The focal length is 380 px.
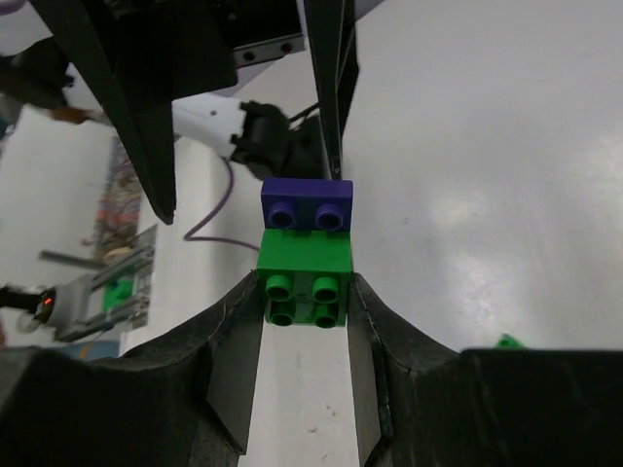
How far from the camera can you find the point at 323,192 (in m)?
0.13

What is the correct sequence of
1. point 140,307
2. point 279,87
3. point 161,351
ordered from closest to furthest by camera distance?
point 161,351, point 279,87, point 140,307

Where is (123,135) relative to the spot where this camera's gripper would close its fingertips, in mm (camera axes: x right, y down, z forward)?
(-73, -57, 3)

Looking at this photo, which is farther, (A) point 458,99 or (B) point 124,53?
(A) point 458,99

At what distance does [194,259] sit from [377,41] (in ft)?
1.69

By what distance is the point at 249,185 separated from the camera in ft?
2.34

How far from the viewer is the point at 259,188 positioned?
2.273 feet

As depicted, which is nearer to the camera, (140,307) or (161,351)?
(161,351)

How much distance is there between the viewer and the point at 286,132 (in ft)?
1.69

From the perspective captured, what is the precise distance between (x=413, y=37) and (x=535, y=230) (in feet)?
1.13

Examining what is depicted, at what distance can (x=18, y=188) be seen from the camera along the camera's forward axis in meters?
1.90

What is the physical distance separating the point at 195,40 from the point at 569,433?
7.71 inches

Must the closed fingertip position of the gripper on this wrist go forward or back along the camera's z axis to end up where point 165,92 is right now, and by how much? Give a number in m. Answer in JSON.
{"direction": "forward", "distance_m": 0.040}

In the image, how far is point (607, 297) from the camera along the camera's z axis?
1.049 feet

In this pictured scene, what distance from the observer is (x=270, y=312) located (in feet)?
0.45

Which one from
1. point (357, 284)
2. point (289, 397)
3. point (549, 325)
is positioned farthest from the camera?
point (289, 397)

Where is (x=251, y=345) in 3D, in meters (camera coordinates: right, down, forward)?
(-0.021, 0.035, 0.116)

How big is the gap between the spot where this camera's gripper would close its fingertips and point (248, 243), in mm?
529

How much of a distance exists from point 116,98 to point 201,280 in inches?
23.97

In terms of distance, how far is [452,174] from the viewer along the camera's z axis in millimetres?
448

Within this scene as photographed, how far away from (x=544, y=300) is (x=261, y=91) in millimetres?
633

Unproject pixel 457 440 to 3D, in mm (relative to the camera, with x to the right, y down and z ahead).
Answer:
(14, 21, 38)

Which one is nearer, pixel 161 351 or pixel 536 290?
pixel 161 351

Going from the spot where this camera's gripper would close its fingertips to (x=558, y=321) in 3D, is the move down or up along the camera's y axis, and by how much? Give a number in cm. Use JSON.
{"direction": "down", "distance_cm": 6.2}

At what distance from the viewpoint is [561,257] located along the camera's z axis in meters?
0.35

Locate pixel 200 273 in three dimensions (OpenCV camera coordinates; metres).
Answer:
(-0.228, 0.081, 0.730)

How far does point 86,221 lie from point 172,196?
7.664 feet
